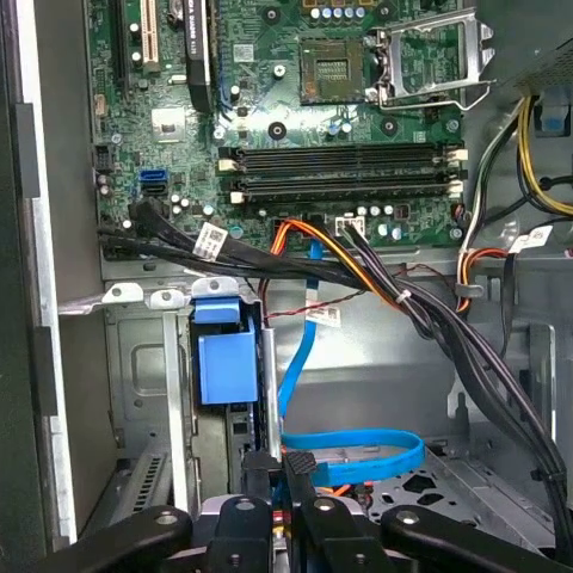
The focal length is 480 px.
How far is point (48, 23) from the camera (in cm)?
22.7
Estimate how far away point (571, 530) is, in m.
0.205
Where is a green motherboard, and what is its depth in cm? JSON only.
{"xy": [291, 118], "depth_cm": 31.2}
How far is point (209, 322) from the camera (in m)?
0.179
